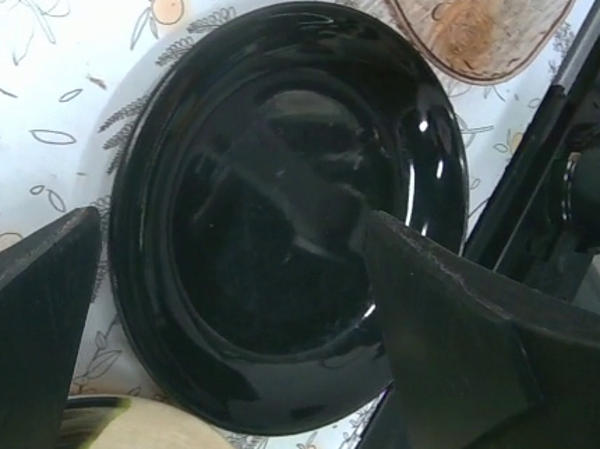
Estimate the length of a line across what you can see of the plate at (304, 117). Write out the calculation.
Actual size ~ 14.6 cm
Opposite edges: (181, 403), (383, 24)
Size in the image = sqrt((383 - 181)**2 + (403 - 24)**2) = 429 px
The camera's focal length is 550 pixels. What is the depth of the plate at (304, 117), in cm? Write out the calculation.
Distance from the camera = focal length * actual size / size in the image = 550 * 14.6 / 429 = 18.7 cm
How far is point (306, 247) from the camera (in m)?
0.20
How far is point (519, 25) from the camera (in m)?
0.25
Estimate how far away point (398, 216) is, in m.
0.22
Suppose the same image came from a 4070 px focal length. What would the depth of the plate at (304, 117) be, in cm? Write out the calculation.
Distance from the camera = focal length * actual size / size in the image = 4070 * 14.6 / 429 = 138.5 cm
